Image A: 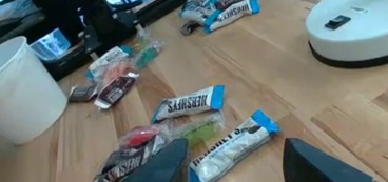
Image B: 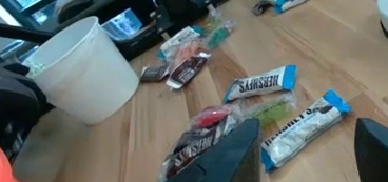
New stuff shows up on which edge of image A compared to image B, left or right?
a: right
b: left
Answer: a: right
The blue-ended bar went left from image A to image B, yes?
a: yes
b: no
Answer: b: no
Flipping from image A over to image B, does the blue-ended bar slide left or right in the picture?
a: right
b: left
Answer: a: right
